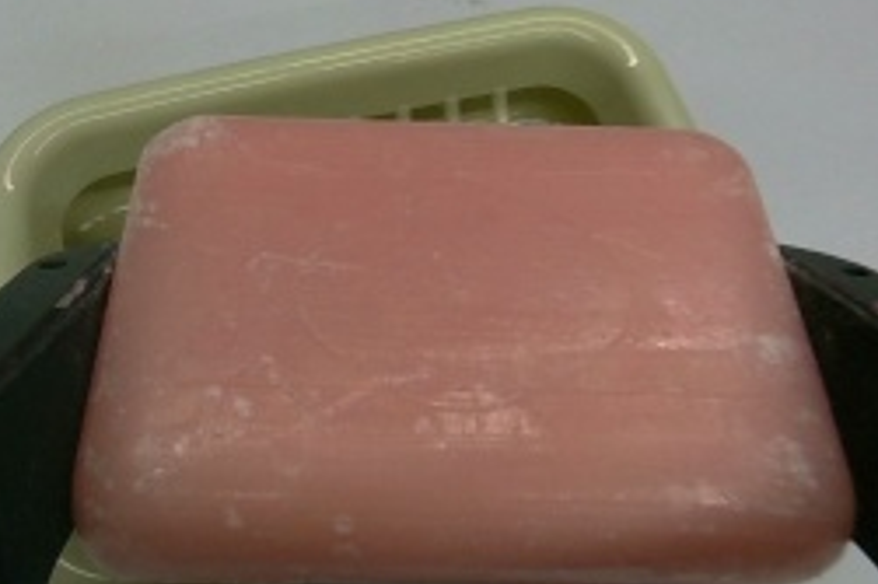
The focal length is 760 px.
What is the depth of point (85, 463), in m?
0.071
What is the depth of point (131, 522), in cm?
6.7
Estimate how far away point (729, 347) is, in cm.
7.4
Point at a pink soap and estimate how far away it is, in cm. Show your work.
Pixel: (459, 379)
Opposite edges: (104, 350), (810, 356)
Span in the image = sqrt((810 - 104)**2 + (356 - 350)**2) = 706 px
True span ~ 7.1 cm
Depth = focal length * true span / span in the image = 760 * 7.1 / 706 = 7.6 cm
